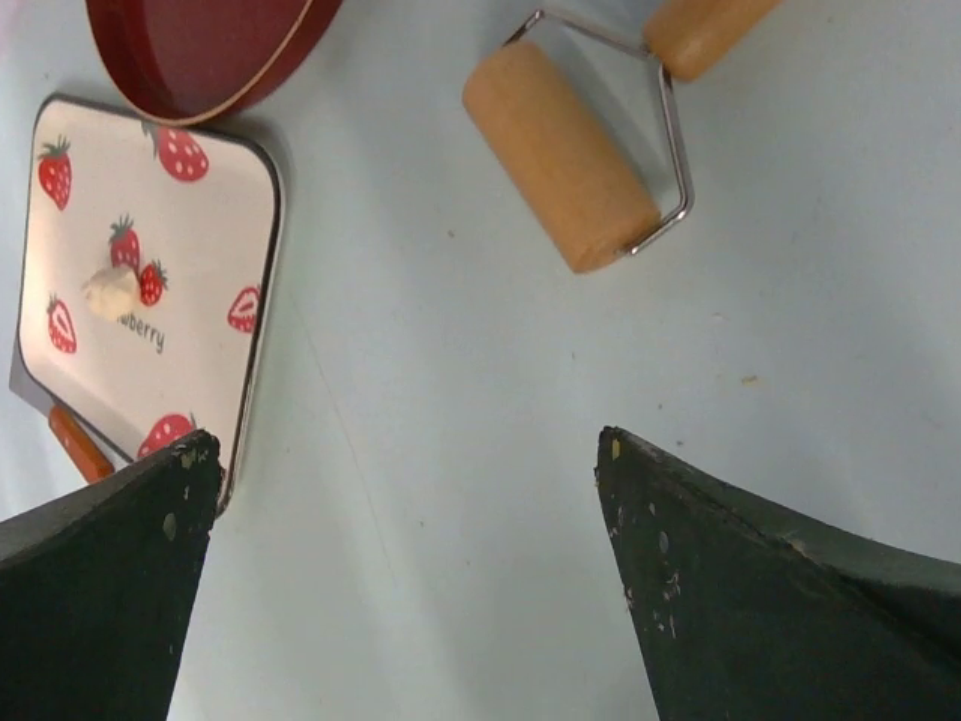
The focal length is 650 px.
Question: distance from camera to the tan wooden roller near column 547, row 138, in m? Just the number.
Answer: 0.248

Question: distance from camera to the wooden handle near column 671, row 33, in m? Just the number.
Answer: 0.226

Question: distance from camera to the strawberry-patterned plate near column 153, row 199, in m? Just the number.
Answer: 0.492

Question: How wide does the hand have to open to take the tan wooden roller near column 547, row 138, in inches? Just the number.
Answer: 1.6

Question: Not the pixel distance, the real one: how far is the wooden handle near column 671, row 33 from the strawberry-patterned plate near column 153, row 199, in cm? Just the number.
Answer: 39.2

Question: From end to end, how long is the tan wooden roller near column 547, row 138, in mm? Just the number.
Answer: 95

